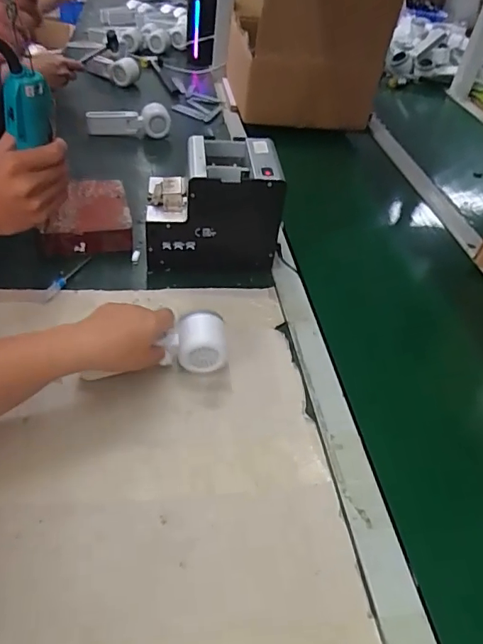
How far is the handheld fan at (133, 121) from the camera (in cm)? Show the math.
Endpoints: (86, 120), (171, 120)
Actual span ≈ 17.5 cm
Span in pixels = 171 − 86 = 85 px
Focal length ≈ 490 px
Distance from the camera = focal length × actual span / span in pixels = 490 × 17.5 / 85 = 100.9 cm
